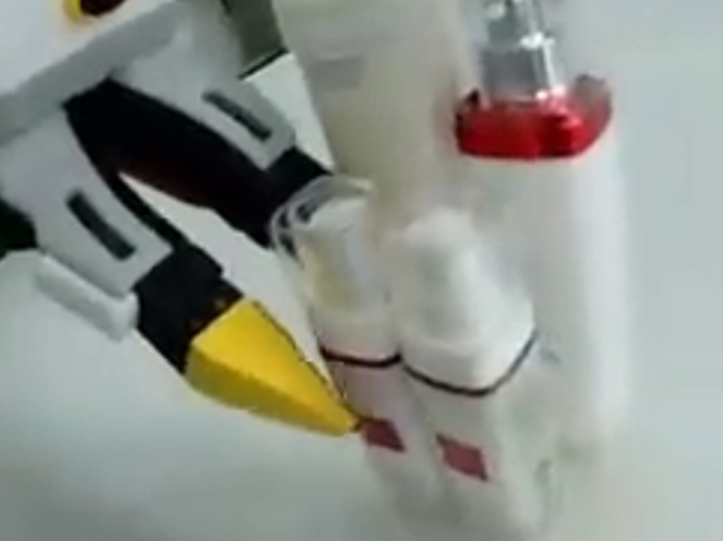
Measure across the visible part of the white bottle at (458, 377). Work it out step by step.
Actual span ≈ 3.3 cm
Edge pixels: (413, 389), (540, 357)
Span in the image = √((540 - 413)² + (389 - 357)²) = 131 px
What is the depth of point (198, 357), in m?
0.15
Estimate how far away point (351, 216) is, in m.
0.15
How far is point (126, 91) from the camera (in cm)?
16.7
